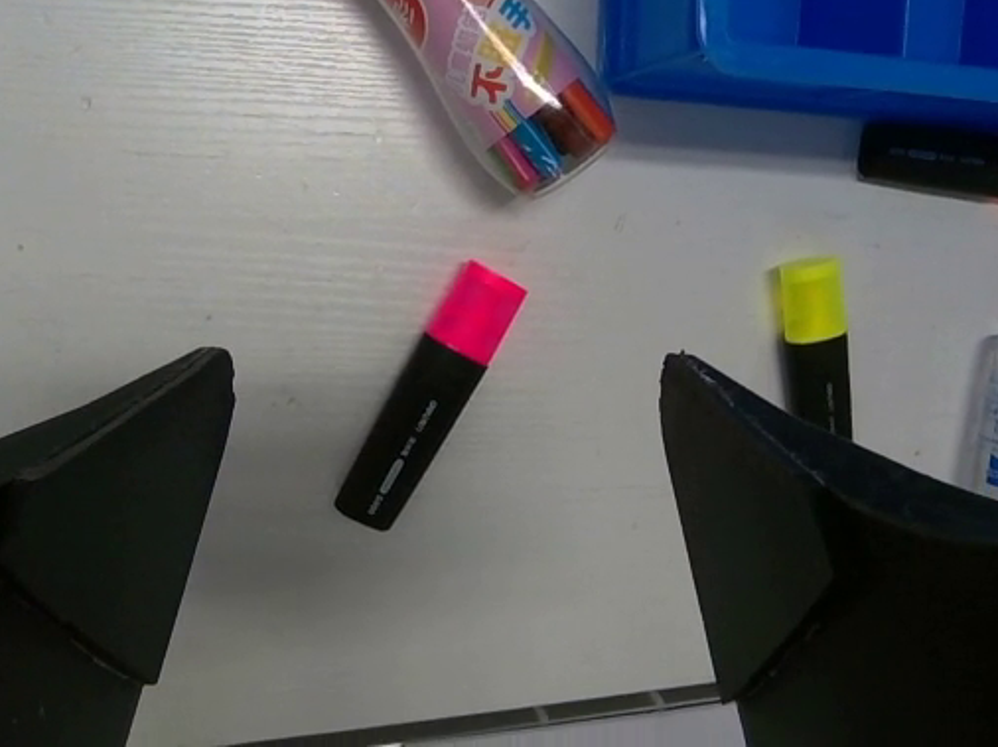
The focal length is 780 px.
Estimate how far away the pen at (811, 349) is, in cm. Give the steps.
Actual size ≈ 2.6 cm
Opposite edges: (783, 352), (846, 347)
Apparent size = √((846 − 783)² + (352 − 347)²) = 63 px
Distance from the camera = focal length × actual size ÷ apparent size = 780 × 2.6 ÷ 63 = 32.2 cm
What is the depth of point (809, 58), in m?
0.228
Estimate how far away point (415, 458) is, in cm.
28.4
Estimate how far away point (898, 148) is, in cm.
32.3
